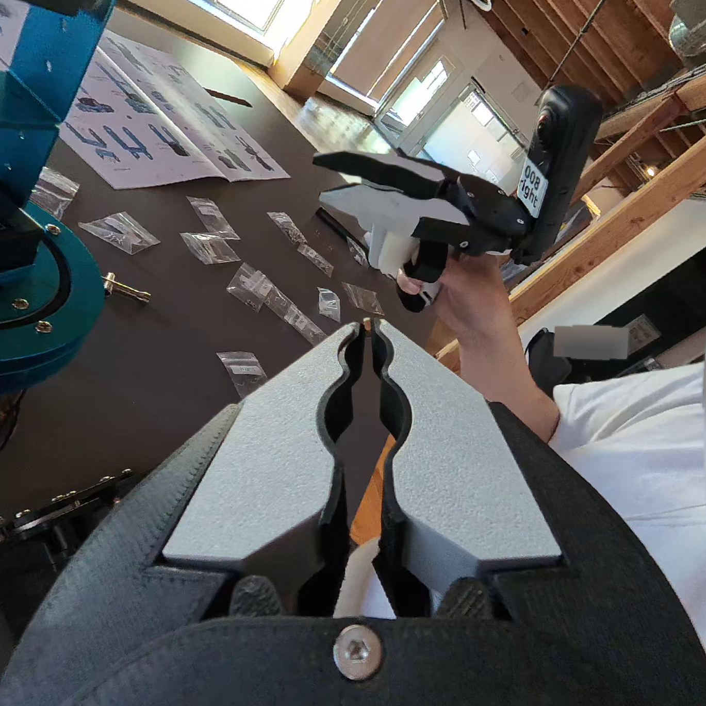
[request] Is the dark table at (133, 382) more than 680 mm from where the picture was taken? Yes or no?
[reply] no
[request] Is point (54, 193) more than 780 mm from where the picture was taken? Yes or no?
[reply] no
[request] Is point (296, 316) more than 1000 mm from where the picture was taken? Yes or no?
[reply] no
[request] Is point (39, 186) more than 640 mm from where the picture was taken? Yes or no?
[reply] no
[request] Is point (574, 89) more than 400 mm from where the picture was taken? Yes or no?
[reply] no
